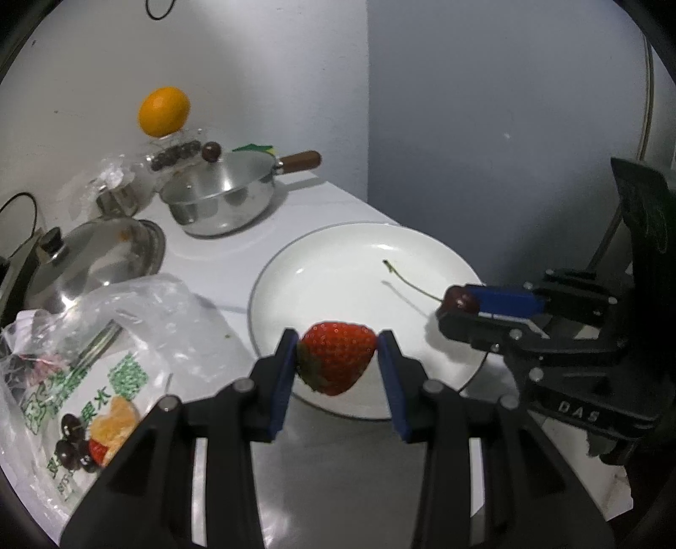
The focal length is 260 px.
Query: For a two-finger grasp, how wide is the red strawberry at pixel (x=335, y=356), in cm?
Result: around 3.1 centimetres
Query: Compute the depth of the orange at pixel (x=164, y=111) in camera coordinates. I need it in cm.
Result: around 27.9 centimetres
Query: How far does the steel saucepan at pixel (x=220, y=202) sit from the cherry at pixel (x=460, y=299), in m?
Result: around 0.260 metres
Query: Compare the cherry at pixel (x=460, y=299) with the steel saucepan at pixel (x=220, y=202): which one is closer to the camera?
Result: the cherry
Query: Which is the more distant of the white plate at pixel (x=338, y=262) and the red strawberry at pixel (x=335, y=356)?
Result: the white plate
